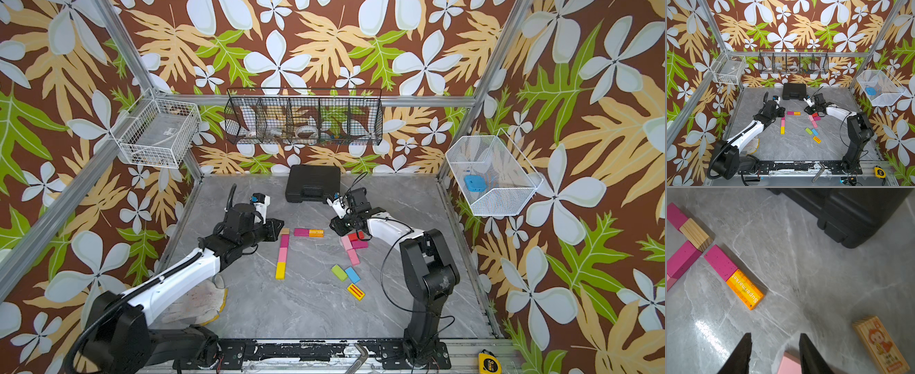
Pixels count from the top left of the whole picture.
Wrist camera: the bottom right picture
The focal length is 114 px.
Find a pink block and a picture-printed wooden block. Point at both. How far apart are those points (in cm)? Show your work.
Pink block: at (789, 364), depth ≈ 14.4 cm
Picture-printed wooden block: at (880, 346), depth ≈ 13.8 cm
Difference across the image ≈ 11.2 cm
Depth difference = 14.4 - 13.8 = 0.6 cm
Straight-line distance = sqrt(difference across the image^2 + depth difference^2) = sqrt(11.2^2 + 0.6^2) = 11.2 cm
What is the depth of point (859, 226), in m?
0.134
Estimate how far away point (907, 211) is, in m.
0.186
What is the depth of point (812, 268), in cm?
18.2
